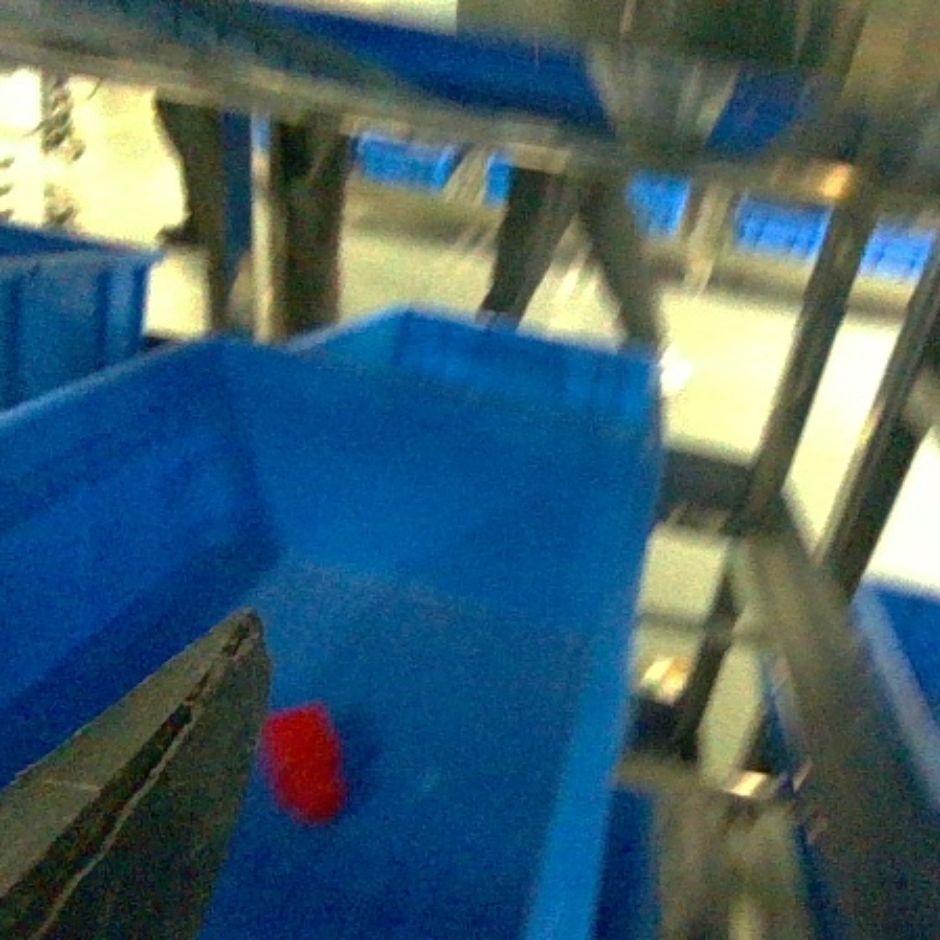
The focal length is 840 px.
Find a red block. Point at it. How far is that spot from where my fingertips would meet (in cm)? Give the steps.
Where the fingertips would meet: pixel (615, 649), depth ≈ 10.1 cm
Red block: pixel (300, 758), depth ≈ 42.7 cm
Forward = object depth − fingertip depth = 42.7 − 10.1 = 32.6 cm
Right of the fingertips ≈ -13.1 cm
Down from the fingertips ≈ 13.0 cm
Straight-line distance = √(forward² + right² + down²) = √(32.6² + (-13.1)² + 13.0²) = 37.5 cm
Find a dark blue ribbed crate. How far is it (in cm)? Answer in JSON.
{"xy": [68, 543], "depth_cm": 46.9}
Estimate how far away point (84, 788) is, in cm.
6.9
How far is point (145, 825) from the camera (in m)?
0.072
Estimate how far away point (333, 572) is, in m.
0.635
